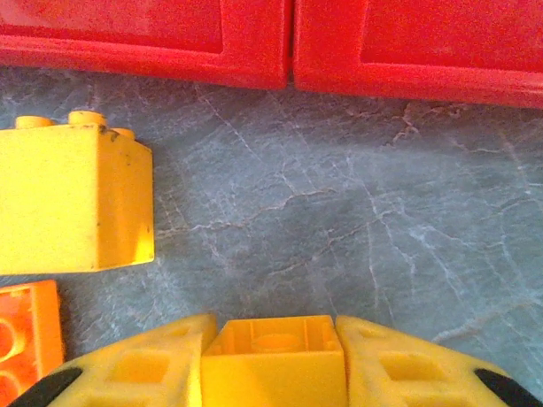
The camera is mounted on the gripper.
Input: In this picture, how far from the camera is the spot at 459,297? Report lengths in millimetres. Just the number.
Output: 104
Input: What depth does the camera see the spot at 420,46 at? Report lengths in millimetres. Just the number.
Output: 74
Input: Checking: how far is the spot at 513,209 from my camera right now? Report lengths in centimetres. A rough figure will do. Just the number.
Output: 10
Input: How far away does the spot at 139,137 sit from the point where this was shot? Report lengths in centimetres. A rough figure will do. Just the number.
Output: 12
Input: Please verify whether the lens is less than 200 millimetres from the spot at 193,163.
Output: Yes
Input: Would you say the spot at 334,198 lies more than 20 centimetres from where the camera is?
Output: No
